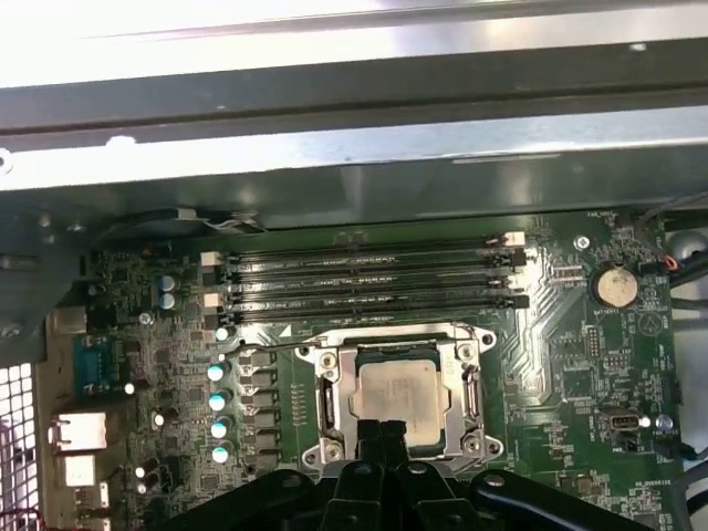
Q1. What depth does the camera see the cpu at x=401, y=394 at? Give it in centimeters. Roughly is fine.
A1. 22

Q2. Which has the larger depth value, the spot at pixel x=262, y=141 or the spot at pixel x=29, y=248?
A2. spot at pixel x=29, y=248

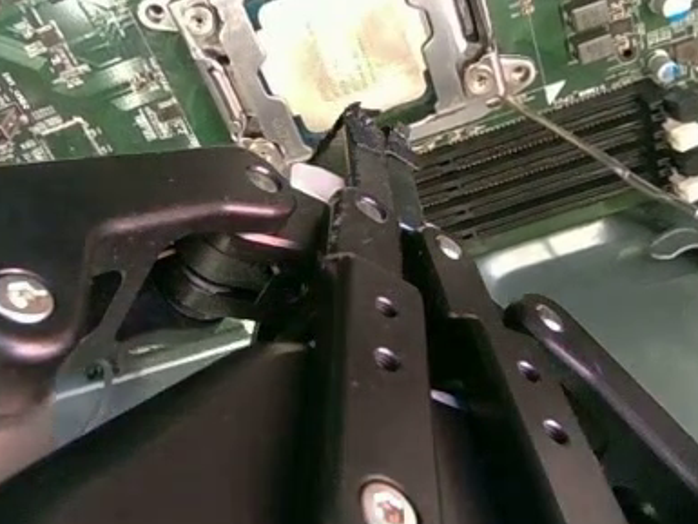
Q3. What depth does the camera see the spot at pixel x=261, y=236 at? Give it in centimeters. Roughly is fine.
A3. 11

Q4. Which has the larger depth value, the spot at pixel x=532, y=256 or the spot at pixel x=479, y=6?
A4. spot at pixel x=532, y=256

